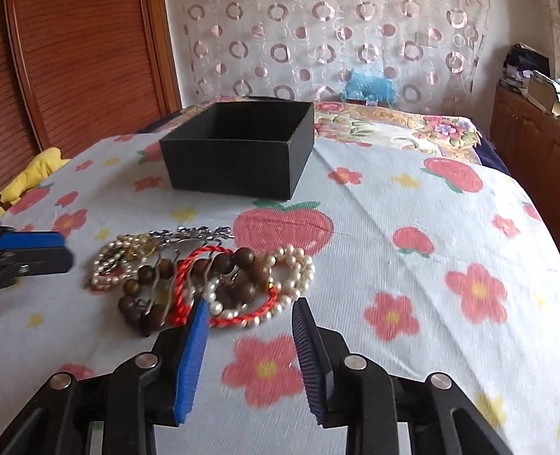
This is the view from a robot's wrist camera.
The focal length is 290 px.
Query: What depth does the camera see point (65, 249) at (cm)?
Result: 15.4 cm.
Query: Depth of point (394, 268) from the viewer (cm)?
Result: 19.2 cm.
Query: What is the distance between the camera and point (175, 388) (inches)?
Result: 2.6 in.
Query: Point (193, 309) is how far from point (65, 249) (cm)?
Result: 11.8 cm.
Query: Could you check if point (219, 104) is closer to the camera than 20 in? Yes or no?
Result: Yes.
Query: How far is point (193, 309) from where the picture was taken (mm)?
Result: 107 mm.
